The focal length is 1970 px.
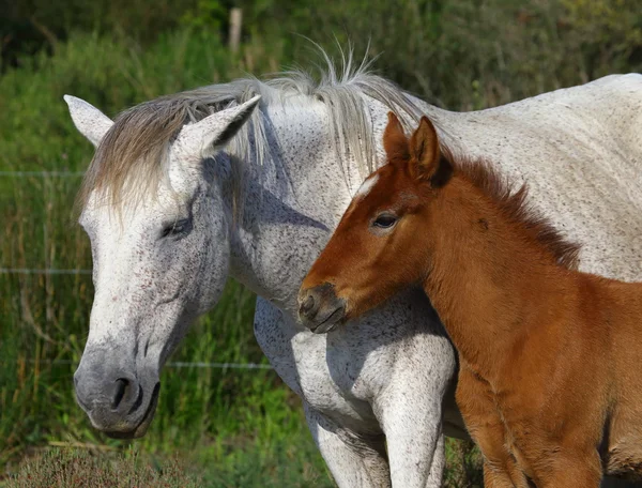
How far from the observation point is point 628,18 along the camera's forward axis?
18562 mm

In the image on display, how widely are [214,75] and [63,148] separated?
1849mm

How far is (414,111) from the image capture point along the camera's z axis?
7488 millimetres

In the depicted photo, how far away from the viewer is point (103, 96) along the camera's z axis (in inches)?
827

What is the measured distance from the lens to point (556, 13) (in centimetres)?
1939

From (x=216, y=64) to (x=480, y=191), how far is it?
14.9 meters

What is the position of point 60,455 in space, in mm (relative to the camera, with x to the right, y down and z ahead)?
(-1096, 889, 8281)

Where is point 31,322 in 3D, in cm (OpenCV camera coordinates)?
(-189, 51, 1283)

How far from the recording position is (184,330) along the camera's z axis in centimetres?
634

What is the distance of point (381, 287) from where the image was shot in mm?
6699

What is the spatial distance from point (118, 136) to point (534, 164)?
195 centimetres

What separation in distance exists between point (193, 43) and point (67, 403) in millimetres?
11724

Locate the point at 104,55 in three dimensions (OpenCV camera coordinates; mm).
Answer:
(-2495, -2175, 22672)

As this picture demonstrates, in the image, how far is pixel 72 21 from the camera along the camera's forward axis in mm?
30984

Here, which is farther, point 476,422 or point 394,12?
point 394,12

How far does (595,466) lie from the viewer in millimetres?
6559

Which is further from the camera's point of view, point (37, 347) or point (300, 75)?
point (37, 347)

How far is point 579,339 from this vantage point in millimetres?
6785

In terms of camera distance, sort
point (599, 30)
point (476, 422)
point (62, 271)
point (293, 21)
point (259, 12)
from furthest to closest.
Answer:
point (259, 12) > point (293, 21) > point (599, 30) > point (62, 271) > point (476, 422)

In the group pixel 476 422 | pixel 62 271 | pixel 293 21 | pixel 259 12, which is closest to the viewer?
pixel 476 422

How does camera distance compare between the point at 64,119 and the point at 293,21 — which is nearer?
the point at 64,119

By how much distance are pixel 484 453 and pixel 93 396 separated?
5.72 ft

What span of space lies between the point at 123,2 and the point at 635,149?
23407mm
